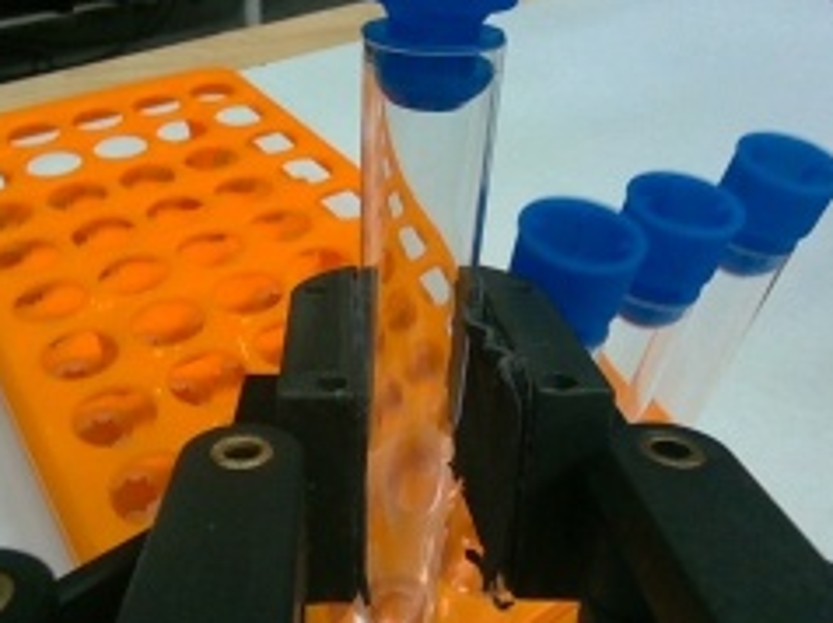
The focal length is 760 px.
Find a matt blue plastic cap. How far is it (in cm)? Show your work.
Pixel: (785, 176)
Edges: (733, 163), (815, 222)
Apparent size = √((815 − 733)² + (222 − 163)²) = 101 px
Physical size ≈ 1.5 cm
Distance = focal length × physical size / apparent size = 760 × 1.5 / 101 = 11.3 cm
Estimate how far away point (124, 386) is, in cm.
17.3
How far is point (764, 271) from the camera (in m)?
0.124
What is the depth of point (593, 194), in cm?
33.2
